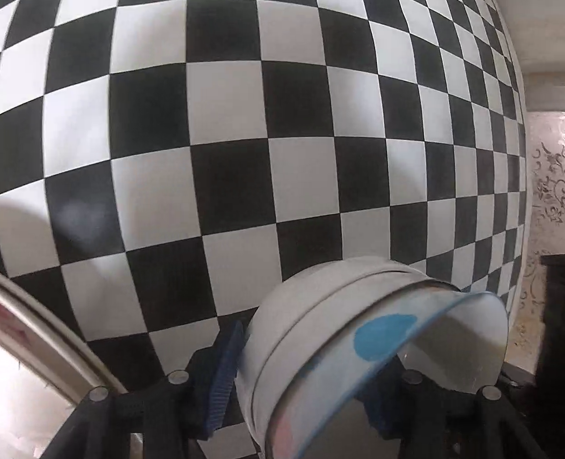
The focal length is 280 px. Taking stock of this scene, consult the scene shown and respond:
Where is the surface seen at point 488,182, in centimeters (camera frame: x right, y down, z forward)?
(19.9, -5.1, 21.6)

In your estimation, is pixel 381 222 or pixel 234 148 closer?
pixel 234 148

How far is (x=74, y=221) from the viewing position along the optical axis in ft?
0.34

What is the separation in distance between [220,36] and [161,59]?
32 millimetres

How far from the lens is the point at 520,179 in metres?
0.25

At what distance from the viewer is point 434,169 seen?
0.597ft

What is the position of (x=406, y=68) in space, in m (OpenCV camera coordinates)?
(0.086, -0.117, 0.161)

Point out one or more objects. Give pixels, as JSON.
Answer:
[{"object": "bowl", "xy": [335, 396]}]

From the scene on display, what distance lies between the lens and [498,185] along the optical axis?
0.23m

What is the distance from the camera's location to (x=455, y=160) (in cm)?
19.1

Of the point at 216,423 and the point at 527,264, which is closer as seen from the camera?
the point at 216,423

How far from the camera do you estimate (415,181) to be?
0.575 ft

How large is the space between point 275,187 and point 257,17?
9.8cm

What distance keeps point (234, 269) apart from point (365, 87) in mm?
132

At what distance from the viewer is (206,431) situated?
61mm

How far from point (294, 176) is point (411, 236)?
9.7 centimetres

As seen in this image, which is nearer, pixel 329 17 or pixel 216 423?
pixel 216 423

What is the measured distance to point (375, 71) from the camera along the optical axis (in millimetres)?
152
